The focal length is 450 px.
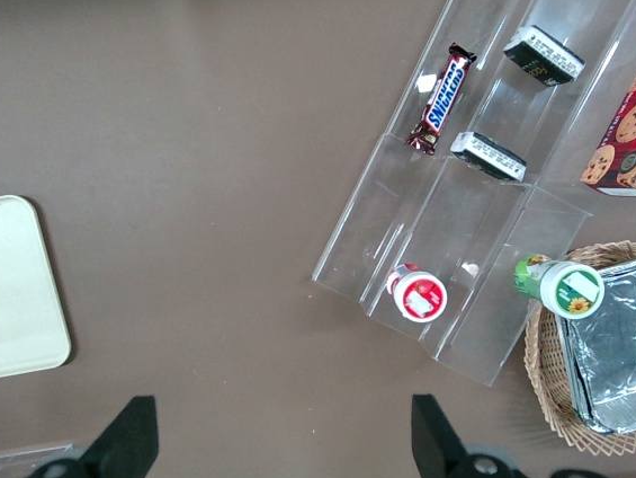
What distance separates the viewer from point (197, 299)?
24.32 inches

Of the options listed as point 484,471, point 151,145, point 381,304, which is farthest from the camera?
point 151,145

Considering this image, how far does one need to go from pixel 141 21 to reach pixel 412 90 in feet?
1.168

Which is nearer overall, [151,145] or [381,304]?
[381,304]

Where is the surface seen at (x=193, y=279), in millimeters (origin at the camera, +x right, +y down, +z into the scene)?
(-172, 55, 614)

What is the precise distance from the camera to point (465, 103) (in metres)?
0.580

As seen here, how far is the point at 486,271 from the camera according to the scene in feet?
1.663

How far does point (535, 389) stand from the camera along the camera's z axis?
1.870 feet

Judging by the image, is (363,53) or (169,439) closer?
(363,53)

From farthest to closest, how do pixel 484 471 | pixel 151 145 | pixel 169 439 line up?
pixel 169 439 > pixel 151 145 > pixel 484 471

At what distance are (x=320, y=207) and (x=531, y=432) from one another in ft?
1.496

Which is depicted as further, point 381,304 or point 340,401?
point 340,401

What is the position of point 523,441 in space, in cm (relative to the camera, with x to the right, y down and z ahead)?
(30.4, 29.9, 66.2)

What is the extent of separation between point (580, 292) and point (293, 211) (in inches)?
13.74

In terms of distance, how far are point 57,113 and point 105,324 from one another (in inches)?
11.22

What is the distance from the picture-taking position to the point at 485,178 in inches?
23.62

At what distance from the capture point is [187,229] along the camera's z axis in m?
0.605

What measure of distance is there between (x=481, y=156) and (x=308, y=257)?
10.17 inches

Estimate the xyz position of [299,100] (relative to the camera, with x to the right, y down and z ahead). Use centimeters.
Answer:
(-2.4, -18.1, 58.9)

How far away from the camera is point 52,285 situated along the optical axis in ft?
1.983

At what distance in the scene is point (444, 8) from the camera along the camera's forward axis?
22.89 inches

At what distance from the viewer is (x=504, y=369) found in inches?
25.37

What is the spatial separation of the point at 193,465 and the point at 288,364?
0.204 meters
